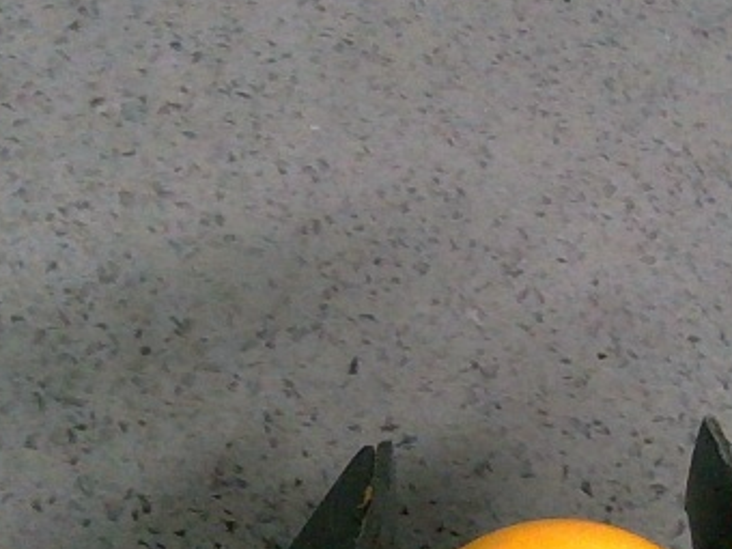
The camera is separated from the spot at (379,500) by 8.6 cm.
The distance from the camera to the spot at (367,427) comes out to 16.6 cm.
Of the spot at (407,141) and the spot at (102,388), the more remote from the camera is the spot at (407,141).
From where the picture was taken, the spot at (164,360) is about 16.4 cm away.
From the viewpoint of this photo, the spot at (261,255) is 17.8 cm away.
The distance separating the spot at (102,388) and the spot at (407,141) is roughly 8.6 cm.
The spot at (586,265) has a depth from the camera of 19.3 cm.
